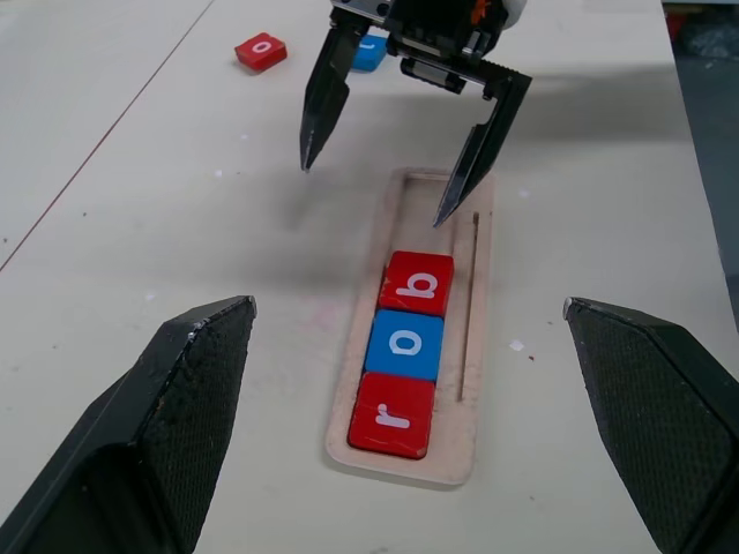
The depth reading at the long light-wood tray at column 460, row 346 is 19.8 centimetres.
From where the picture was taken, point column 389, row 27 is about 19.7 centimetres away.
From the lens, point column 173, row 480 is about 6.4 centimetres away.
